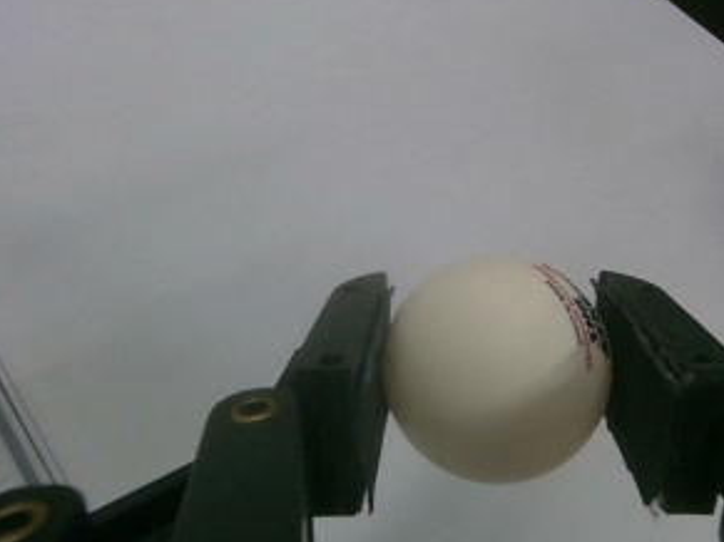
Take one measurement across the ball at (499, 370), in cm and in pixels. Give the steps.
Real size ≈ 3.5 cm
Opposite edges: (386, 370), (610, 370)
Size in the image = 610 - 386 = 224 px
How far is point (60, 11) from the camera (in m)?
0.258
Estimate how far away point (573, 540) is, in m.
0.200
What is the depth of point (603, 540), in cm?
20.4
